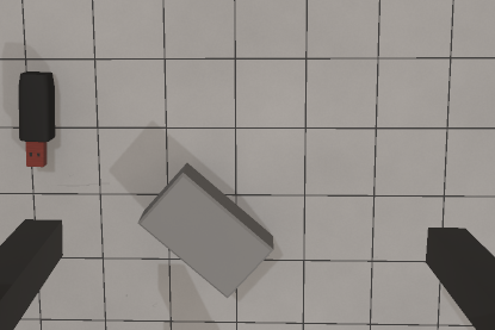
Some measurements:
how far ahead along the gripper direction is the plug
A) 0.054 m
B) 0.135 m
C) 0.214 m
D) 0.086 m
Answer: D
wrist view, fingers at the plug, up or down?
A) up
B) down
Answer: A
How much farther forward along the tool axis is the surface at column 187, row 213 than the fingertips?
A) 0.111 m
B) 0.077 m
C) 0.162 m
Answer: B
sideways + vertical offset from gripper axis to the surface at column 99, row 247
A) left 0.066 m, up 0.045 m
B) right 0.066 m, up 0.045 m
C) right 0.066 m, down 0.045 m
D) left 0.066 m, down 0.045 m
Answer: D
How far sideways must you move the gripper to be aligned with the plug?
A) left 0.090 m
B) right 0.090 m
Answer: A
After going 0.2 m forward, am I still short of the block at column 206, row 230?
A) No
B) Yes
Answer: A
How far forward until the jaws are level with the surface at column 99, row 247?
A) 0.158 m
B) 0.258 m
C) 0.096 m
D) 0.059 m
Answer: C
